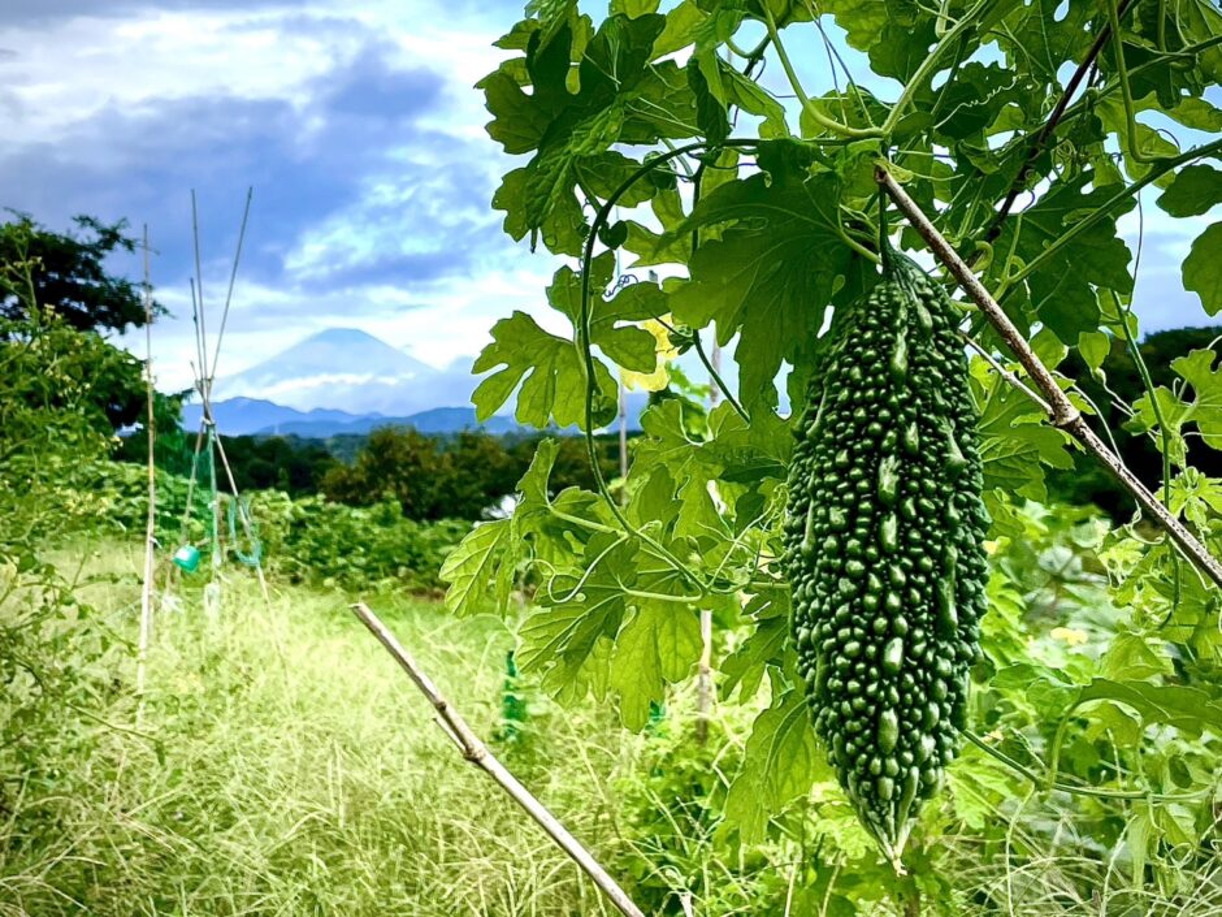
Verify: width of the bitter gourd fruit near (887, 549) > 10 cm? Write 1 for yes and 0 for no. 0
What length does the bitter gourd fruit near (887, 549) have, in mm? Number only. 224
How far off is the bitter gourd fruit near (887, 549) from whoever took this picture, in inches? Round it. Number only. 26
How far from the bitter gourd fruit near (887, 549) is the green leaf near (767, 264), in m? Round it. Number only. 0.13
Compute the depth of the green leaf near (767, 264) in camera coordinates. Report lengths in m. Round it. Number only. 0.71
